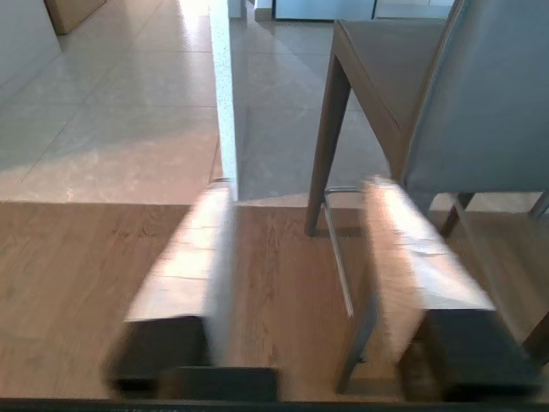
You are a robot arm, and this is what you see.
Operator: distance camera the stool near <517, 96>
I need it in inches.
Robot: around 12.3in
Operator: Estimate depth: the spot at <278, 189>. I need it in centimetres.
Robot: around 117.5cm
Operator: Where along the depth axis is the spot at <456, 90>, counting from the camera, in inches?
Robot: around 12.1in
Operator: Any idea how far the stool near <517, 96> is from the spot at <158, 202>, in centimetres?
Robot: around 96.9cm
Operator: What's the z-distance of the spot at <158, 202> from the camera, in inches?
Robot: around 43.6in
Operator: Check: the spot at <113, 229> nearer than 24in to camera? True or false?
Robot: false
